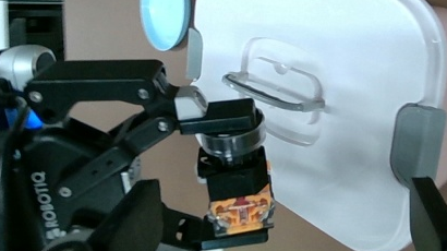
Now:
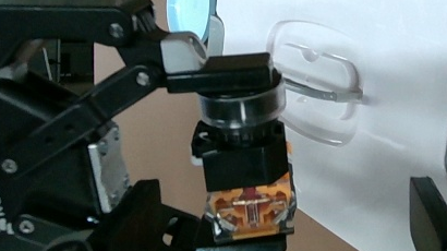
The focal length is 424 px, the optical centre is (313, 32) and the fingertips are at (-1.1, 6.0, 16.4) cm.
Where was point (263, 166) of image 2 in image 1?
[251, 182]
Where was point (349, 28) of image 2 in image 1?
[313, 48]
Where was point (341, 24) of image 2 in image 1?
[307, 44]
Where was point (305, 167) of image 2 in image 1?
[280, 164]
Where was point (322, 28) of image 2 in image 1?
[290, 46]
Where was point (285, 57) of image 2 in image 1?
[258, 69]
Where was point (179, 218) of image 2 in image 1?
[186, 220]
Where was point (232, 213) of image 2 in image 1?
[228, 215]
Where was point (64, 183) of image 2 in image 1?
[104, 201]
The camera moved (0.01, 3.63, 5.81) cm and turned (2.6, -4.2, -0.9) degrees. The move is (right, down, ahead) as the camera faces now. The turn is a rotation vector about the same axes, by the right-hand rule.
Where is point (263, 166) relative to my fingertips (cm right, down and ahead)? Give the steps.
Match in image 1: (251, 182)
Lens distortion: small
With the camera's turn undone = (251, 182) rotated by (-2.6, 4.2, 0.9) degrees = (279, 202)
Disparity in y = 202 - 166 = 36 px
Pixels from centre = 202 - 32 = 170 px
Depth = (focal length × move down - pixels from centre × move ahead) / disparity = (424 × 3.63 - 170 × 5.81) / 36 = (1539.12 - 987.7) / 36 = 551.42 / 36 = 15.3 cm
Right of the camera = (x - centre x) × depth / focal length = (263 - 313) × 15.3 / 424 = -1.8 cm
Down from the camera = (y - centre y) × depth / focal length = (166 - 32) × 15.3 / 424 = 4.8 cm
Offset = (right, down, depth) - fingertips = (-1.8, 4.8, 15.3) - (-1.1, 6.0, 16.4) = (-0.7, -1.2, -1.1) cm
Would the fingertips close on that exact spot? maybe
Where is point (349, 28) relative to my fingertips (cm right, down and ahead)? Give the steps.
Match in image 1: (313, 48)
Lens distortion: small
With the camera's turn undone = (313, 48) rotated by (-2.6, 4.2, 0.9) degrees = (344, 68)
Disparity in y = 68 - 28 = 40 px
Pixels from centre = 68 - 32 = 36 px
Depth = (focal length × move down - pixels from centre × move ahead) / disparity = (424 × 3.63 - 36 × 5.81) / 40 = (1539.12 - 209.16) / 40 = 1329.96 / 40 = 33.2 cm
Right of the camera = (x - centre x) × depth / focal length = (349 - 313) × 33.2 / 424 = 2.8 cm
Down from the camera = (y - centre y) × depth / focal length = (28 - 32) × 33.2 / 424 = -0.3 cm
Offset = (right, down, depth) - fingertips = (2.8, -0.3, 33.2) - (-1.1, 6.0, 16.4) = (3.9, -6.3, 16.8) cm
Would the fingertips close on that exact spot? no
